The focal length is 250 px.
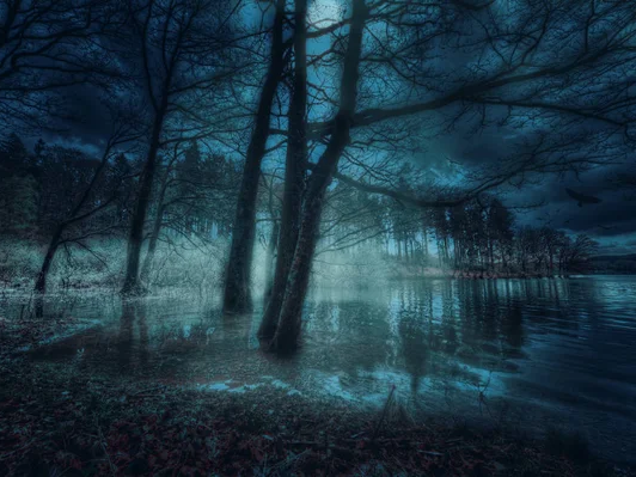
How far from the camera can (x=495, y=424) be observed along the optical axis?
2.78 meters

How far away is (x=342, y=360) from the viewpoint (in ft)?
14.7

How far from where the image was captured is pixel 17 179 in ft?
79.0

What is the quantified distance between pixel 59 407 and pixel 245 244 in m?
5.03

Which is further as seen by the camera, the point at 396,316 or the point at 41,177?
the point at 41,177

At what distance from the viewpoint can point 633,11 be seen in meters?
3.53

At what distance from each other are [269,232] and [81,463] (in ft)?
38.0

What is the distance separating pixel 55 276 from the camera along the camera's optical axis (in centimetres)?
1363

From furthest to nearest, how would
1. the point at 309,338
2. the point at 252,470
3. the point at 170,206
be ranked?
the point at 170,206, the point at 309,338, the point at 252,470

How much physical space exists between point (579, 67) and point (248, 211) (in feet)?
22.9

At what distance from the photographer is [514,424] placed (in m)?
2.83

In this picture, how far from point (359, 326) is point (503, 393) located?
13.3 feet

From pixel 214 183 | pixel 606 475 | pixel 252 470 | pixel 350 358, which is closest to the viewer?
pixel 252 470

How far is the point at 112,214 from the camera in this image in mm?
12704

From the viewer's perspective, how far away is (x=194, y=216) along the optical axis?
13.2 meters

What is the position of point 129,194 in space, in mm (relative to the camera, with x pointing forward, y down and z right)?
(10499, -1921, -8165)

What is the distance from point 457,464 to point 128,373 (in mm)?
3829

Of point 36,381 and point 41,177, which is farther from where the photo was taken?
point 41,177

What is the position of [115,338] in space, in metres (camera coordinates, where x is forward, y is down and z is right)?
(4.81, 1.98, -4.03)

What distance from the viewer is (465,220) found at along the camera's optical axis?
6.42 m

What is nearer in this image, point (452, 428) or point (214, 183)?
point (452, 428)

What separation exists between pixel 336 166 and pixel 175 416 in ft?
13.6

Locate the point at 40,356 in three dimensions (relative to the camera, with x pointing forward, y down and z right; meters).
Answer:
(3.65, 1.81, -4.26)
